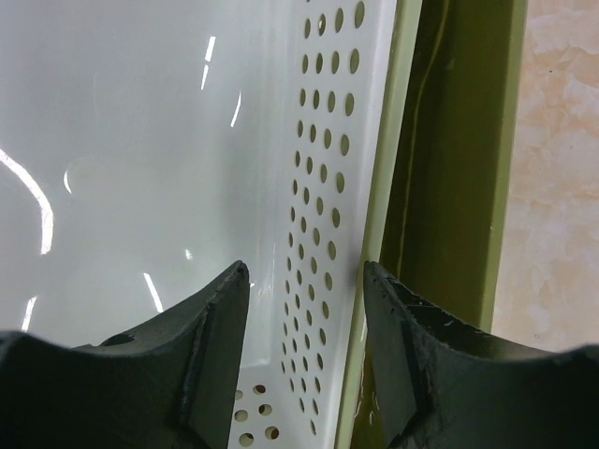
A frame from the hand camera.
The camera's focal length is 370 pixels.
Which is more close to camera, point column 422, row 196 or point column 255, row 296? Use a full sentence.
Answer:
Between point column 422, row 196 and point column 255, row 296, the one that comes first in depth is point column 422, row 196.
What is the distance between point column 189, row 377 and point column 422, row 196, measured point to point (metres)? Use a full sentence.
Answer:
A string stretched from point column 189, row 377 to point column 422, row 196 would measure 0.159 m.
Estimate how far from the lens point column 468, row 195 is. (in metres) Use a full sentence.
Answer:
In camera coordinates, point column 468, row 195 has a depth of 0.148 m.
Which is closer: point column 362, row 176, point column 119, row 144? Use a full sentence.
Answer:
For point column 362, row 176 versus point column 119, row 144, closer to the camera is point column 362, row 176.
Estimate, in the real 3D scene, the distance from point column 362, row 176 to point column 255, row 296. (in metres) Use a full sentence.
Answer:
Point column 362, row 176 and point column 255, row 296 are 0.139 m apart.
